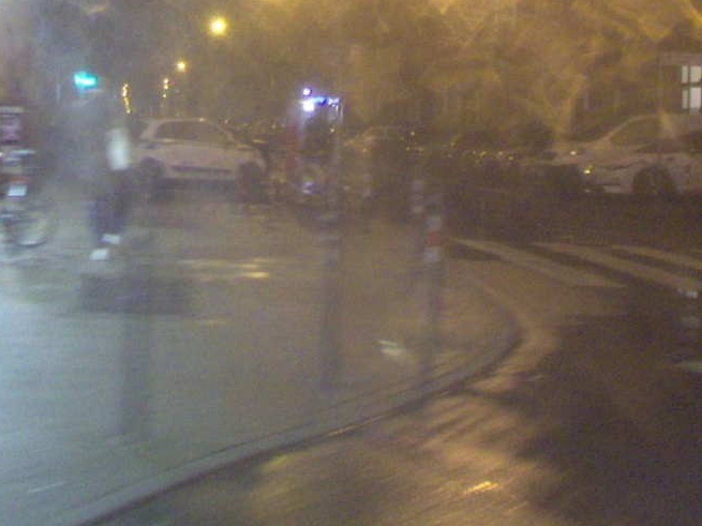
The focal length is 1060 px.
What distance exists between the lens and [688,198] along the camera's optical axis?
25252 mm

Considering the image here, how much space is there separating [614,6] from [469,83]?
16331 mm

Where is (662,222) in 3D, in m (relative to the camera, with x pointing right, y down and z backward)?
(4.90, -0.74, -19.48)

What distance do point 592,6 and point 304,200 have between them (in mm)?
26428

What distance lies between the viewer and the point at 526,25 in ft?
153

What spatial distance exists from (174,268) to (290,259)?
170cm

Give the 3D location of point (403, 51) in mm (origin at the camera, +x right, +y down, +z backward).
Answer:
(3047, -12166, -66084)

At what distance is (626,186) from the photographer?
2357 centimetres

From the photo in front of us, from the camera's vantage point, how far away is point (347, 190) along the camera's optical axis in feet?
61.9

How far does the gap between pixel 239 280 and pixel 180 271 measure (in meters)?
0.61

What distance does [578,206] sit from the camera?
22.8 meters

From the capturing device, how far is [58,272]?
9.81 metres

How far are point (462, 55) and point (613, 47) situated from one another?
1758 centimetres

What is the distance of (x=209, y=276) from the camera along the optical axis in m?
9.34

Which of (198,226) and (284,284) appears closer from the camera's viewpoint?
(284,284)

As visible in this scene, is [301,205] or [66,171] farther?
[301,205]

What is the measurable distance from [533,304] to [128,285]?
3.29 meters

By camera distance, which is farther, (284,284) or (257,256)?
(257,256)

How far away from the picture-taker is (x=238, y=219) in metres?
15.3

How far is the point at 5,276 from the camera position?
342 inches

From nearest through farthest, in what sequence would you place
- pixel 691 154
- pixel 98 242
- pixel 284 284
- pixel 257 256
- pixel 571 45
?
pixel 284 284, pixel 98 242, pixel 257 256, pixel 691 154, pixel 571 45

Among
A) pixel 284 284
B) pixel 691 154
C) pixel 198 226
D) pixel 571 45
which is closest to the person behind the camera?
pixel 284 284

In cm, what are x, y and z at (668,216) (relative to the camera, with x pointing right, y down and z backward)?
(537, -88, -2102)
